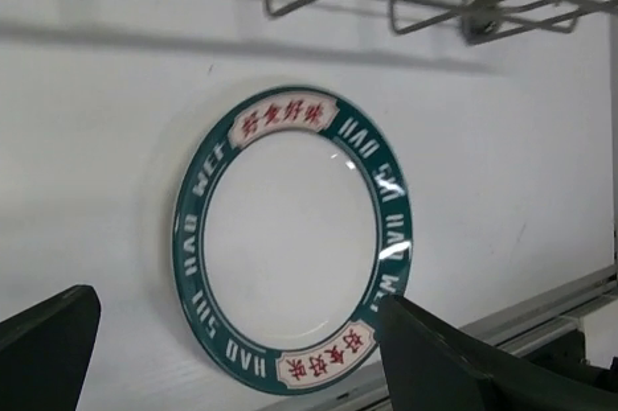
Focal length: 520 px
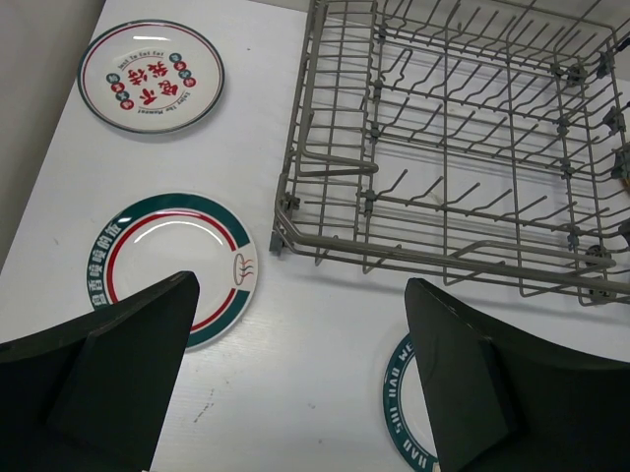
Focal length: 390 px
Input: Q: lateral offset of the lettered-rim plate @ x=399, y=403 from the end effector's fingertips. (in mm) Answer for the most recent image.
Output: 107 millimetres to the right.
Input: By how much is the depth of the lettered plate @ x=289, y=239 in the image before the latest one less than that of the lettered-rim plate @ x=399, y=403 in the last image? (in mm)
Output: 118 millimetres.
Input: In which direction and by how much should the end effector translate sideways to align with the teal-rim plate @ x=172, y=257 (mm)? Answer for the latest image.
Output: 174 millimetres to the left.
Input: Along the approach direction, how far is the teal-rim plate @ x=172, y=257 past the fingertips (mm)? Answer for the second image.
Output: 205 millimetres.
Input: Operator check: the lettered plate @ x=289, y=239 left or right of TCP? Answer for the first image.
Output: Right.
